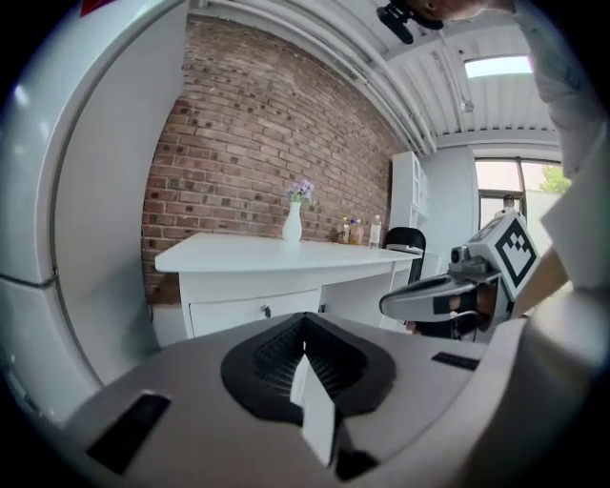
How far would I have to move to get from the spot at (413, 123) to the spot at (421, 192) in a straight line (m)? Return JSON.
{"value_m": 1.07}
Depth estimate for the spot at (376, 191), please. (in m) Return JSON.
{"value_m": 1.48}
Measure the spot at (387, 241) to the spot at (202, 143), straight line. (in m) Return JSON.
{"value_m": 1.86}
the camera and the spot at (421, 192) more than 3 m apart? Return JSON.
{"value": false}
